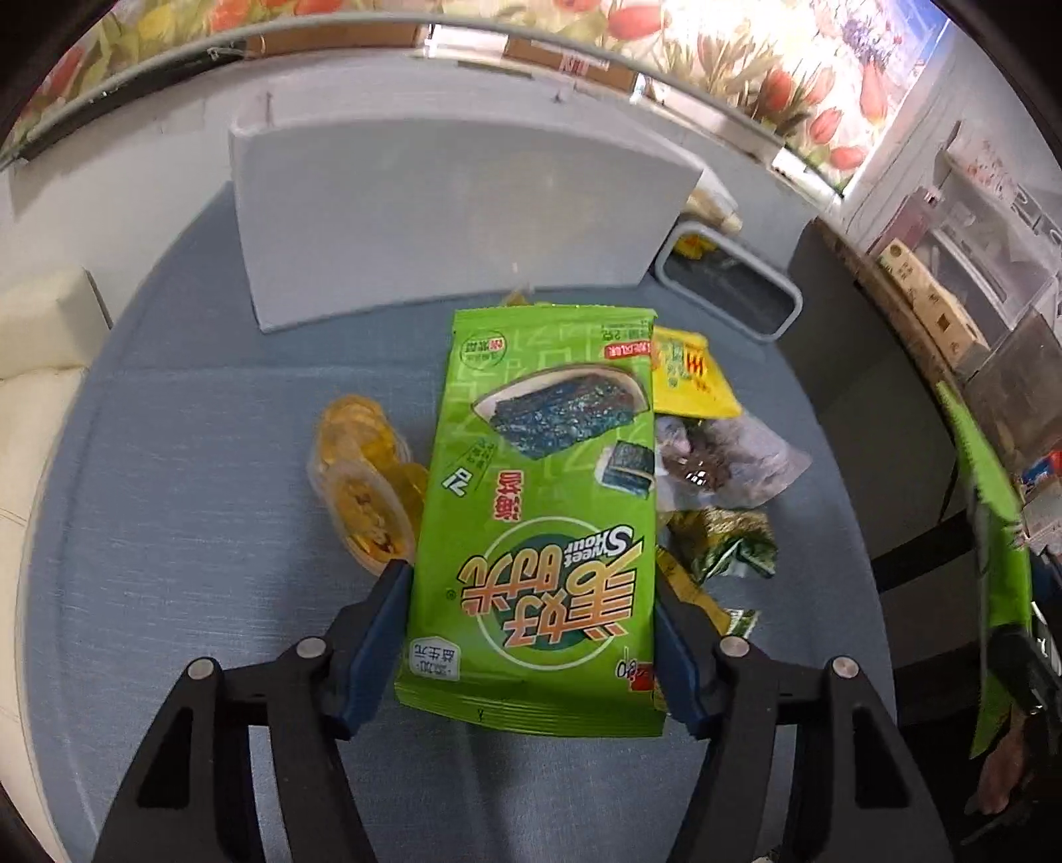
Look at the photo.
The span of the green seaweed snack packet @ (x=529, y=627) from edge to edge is 6.5 cm.
